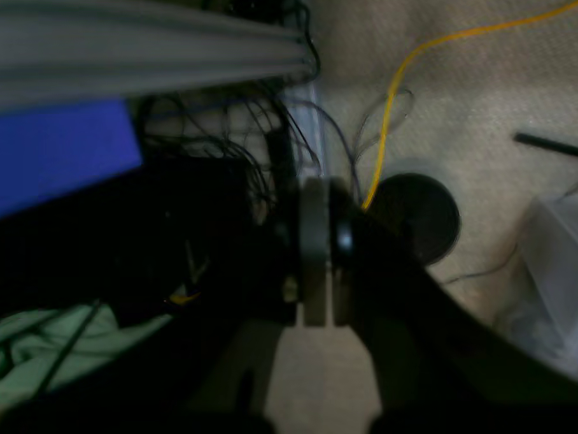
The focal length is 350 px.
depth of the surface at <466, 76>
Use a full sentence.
From the lens, the surface at <466, 76> is about 58.7 centimeters away.
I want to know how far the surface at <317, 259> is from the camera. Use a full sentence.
The camera is separated from the surface at <317, 259> by 9.1 centimeters.
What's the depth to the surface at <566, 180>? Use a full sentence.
The scene depth at the surface at <566, 180> is 59.5 centimeters.
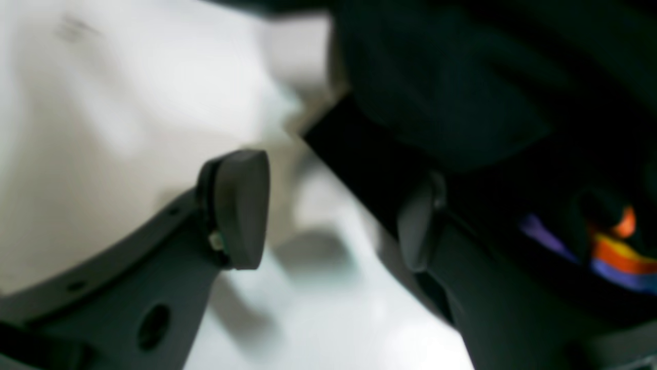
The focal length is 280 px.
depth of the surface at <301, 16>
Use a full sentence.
From the lens, the surface at <301, 16> is about 15.5 centimeters away.
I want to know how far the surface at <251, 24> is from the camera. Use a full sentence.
The camera is separated from the surface at <251, 24> by 15.3 centimeters.
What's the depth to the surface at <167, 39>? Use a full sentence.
The scene depth at the surface at <167, 39> is 14.9 centimeters.
